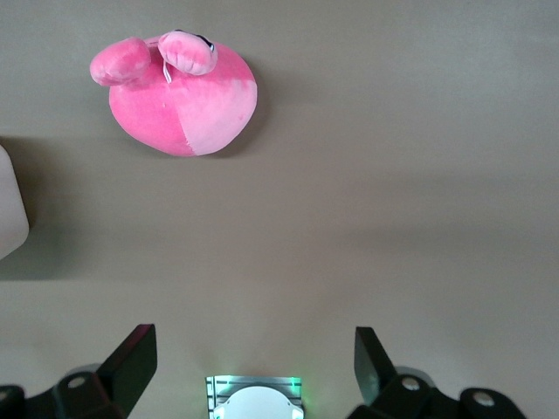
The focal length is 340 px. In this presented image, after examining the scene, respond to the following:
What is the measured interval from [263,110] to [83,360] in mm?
612

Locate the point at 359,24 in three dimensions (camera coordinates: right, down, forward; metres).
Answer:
(0.110, -0.264, 0.475)

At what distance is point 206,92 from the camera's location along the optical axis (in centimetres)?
37.8

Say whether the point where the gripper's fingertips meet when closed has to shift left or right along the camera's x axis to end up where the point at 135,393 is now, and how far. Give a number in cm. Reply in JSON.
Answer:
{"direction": "left", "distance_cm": 4.4}

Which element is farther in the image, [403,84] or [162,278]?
[162,278]

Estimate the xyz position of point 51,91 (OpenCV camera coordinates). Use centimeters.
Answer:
(-34.9, -18.2, 50.8)

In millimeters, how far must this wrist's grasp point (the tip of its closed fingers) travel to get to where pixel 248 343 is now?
535

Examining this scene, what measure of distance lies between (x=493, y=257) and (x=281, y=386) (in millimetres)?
476

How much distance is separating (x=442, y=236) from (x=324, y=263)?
0.683 ft

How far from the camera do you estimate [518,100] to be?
506mm

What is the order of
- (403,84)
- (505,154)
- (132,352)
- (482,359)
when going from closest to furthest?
(132,352) → (403,84) → (505,154) → (482,359)

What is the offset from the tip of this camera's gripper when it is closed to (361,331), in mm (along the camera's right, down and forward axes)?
(45, -7, -17)

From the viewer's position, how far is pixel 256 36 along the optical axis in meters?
0.482

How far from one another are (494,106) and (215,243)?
0.497 metres

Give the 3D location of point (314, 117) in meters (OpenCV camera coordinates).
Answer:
(0.051, -0.143, 0.518)

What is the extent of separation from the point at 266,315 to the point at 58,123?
47.7 cm

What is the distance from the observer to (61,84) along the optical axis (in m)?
0.505

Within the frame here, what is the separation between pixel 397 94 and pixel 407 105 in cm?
2.2

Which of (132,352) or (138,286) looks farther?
(138,286)

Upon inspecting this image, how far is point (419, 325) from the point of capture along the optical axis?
64.0 cm

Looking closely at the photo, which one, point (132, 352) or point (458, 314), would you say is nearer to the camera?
point (132, 352)

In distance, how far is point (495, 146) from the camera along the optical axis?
0.529 meters

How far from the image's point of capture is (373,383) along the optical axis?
0.392ft

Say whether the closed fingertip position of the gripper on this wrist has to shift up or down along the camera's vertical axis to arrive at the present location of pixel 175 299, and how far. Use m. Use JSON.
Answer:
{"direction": "down", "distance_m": 0.106}

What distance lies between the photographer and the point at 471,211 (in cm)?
56.5

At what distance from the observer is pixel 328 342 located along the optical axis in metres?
0.655

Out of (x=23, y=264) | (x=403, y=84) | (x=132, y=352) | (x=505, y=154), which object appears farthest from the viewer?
(x=23, y=264)
